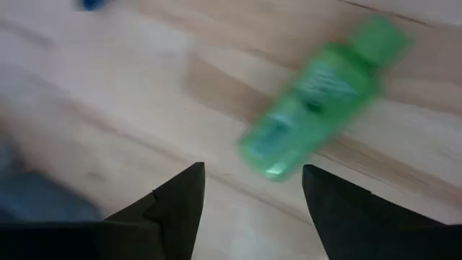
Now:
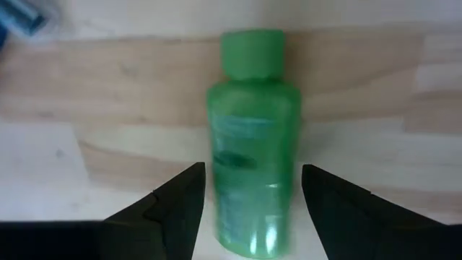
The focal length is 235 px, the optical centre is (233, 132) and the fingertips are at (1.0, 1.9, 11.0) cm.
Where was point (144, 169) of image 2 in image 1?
[231, 92]
